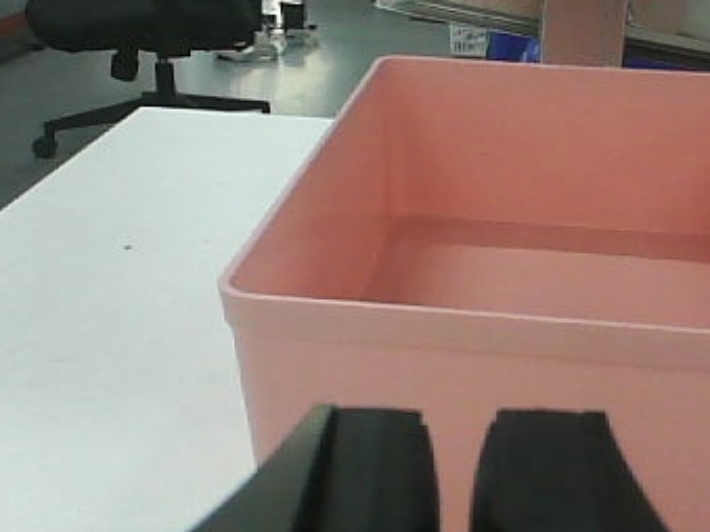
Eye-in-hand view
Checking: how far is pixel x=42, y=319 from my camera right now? roughly 546 millimetres
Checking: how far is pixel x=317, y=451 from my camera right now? roughly 102 millimetres
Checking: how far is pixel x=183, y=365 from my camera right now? roughly 507 millimetres
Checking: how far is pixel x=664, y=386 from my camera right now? roughly 316 millimetres
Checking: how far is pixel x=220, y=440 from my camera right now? roughly 450 millimetres
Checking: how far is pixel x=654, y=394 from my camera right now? roughly 319 millimetres
